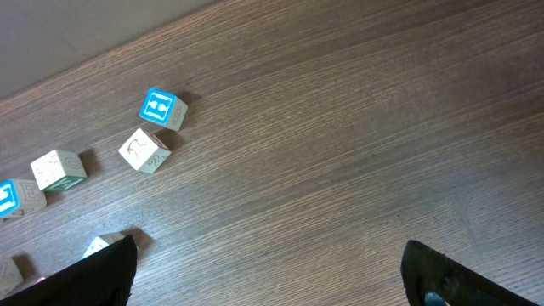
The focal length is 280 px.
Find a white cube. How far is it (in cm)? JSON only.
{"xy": [144, 151], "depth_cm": 25.9}
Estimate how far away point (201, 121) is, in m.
0.291
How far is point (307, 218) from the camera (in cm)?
26.3
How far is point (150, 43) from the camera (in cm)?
31.2
